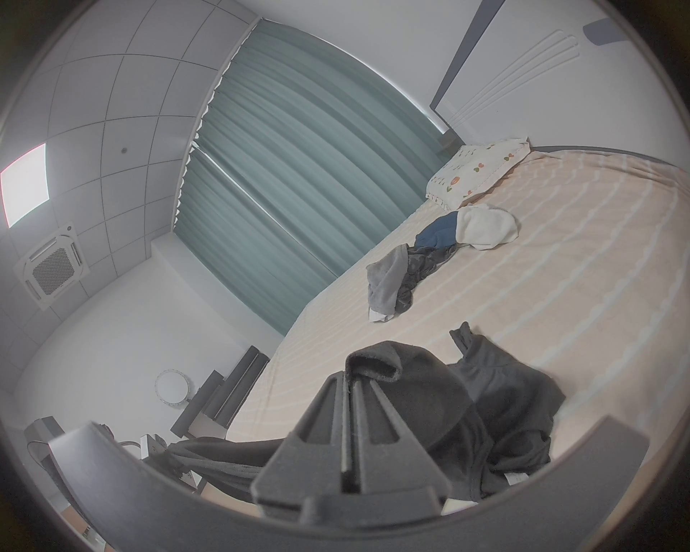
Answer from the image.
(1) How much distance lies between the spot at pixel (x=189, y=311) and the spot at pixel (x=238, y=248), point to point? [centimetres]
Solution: 139.1 centimetres
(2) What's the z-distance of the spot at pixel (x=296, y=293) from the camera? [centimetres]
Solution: 240.5 centimetres
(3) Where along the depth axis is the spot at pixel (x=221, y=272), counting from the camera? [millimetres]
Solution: 2629 millimetres
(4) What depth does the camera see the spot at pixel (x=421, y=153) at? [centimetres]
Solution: 129.7 centimetres
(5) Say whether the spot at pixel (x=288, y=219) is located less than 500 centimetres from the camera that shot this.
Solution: yes
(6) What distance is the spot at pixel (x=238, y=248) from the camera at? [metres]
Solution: 2.282 metres
